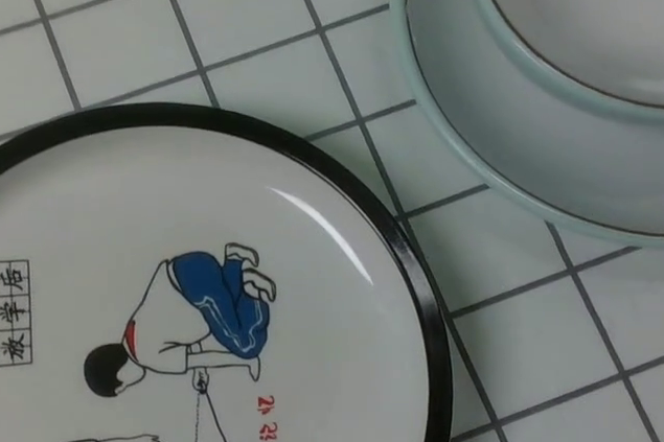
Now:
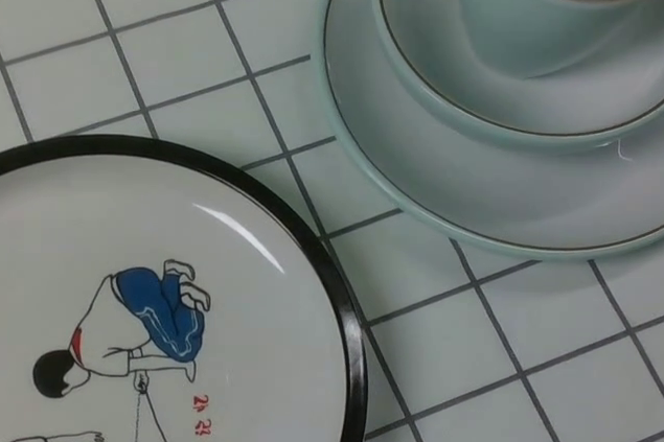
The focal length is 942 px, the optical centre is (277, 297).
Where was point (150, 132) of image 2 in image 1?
[208, 97]
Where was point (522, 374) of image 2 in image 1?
[624, 374]
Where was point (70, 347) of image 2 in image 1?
[123, 341]
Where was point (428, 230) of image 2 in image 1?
[520, 210]
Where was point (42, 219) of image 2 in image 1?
[91, 198]
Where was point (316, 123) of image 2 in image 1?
[394, 85]
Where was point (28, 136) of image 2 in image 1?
[75, 101]
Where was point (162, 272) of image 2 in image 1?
[223, 257]
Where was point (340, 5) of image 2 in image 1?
out of view
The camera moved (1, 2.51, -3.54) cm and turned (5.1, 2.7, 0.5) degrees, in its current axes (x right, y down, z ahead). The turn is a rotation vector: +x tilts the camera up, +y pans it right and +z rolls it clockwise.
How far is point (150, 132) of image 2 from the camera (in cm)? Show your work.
In image 1: (208, 97)
Lens distortion: small
Corrected for the turn = (208, 97) rotated by (-5.1, -2.7, -0.5) degrees = (163, 183)
Shift in y = 183 - 132 = 51 px
Pixels from centre = 183 - 297 = -114 px
Depth = (focal length * move down - pixels from centre * move ahead) / shift = (942 * 2.51 - (-114) * (-3.54)) / 51 = (2364.42 - 403.56) / 51 = 1960.86 / 51 = 38.4 cm
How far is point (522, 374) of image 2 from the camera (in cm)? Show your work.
In image 1: (624, 374)
Lens distortion: small
Corrected for the turn = (624, 374) rotated by (-5.1, -2.7, -0.5) degrees = (579, 454)
Shift in y = 454 - 374 = 80 px
Pixels from centre = 454 - 297 = 157 px
Depth = (focal length * move down - pixels from centre * move ahead) / shift = (942 * 2.51 - 157 * (-3.54)) / 80 = (2364.42 - (-555.78)) / 80 = 2920.2 / 80 = 36.5 cm
